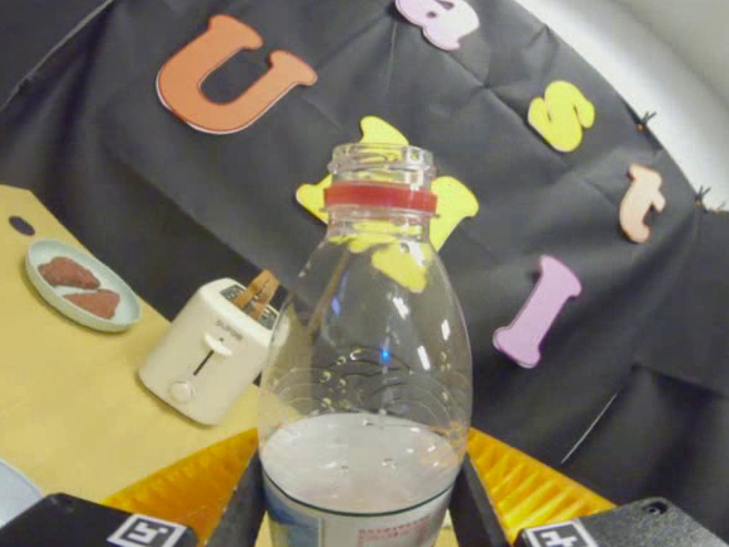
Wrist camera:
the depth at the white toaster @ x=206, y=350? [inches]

16.2

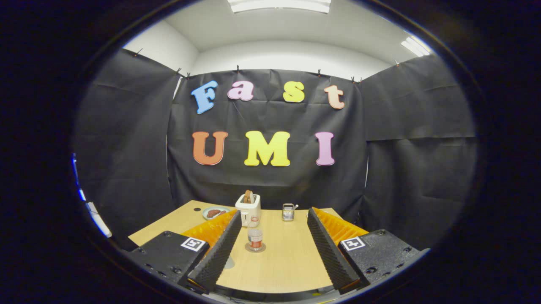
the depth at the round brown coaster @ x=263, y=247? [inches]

19.0

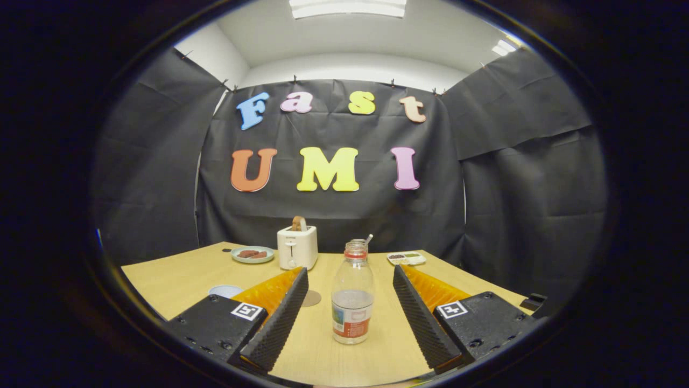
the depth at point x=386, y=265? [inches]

24.5

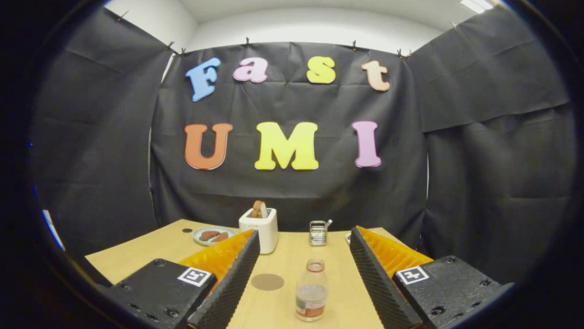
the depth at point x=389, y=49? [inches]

43.0

